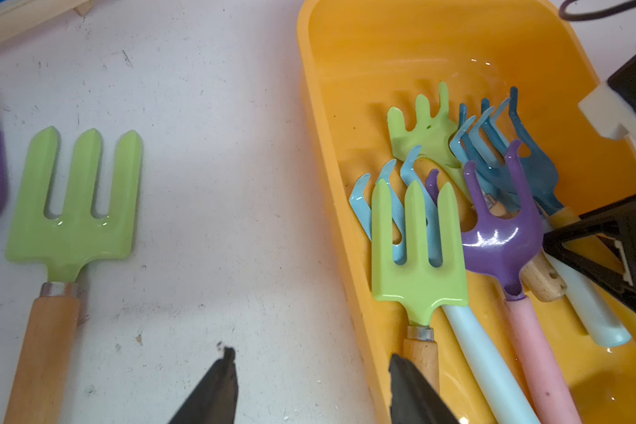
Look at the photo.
Prompt: If the end effector should aim straight at the pink handle near column 553, row 401, what in-plane move is needed?
Response: right by 16.9 cm, then down by 12.6 cm

Prompt: how far from the light green hand rake near column 68, row 240 are the gripper tips right now
Response: 18.7 cm

Prompt: how far the purple fork near column 503, row 242 from gripper fingers
Response: 21.0 cm

